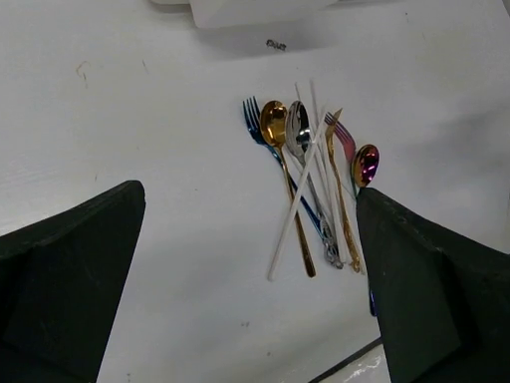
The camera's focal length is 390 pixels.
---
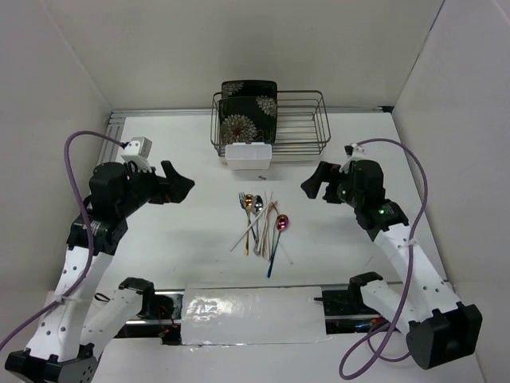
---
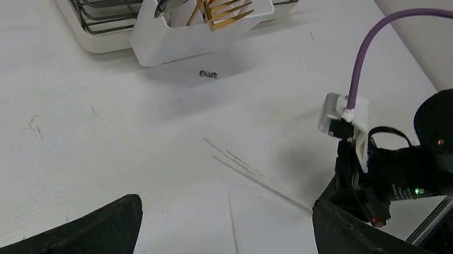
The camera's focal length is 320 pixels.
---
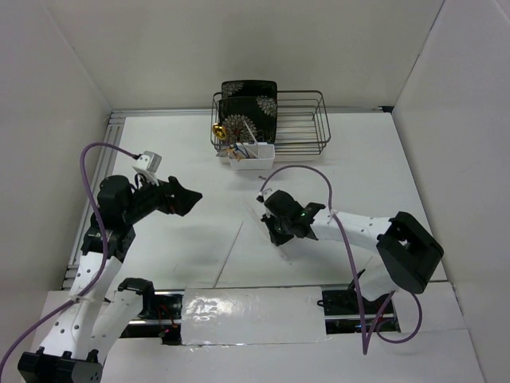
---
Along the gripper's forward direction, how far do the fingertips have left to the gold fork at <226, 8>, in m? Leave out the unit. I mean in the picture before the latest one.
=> 0.217
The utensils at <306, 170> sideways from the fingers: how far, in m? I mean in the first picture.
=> 0.056 to the right
